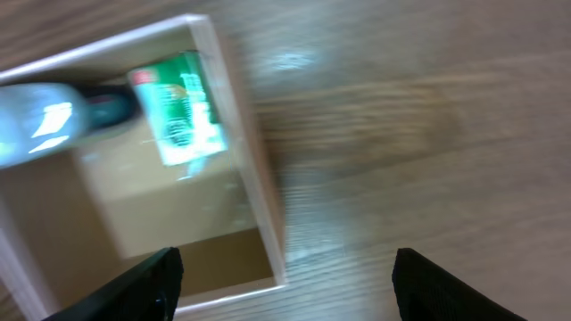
- jaw tip to the box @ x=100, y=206 distance: 11.0 inches
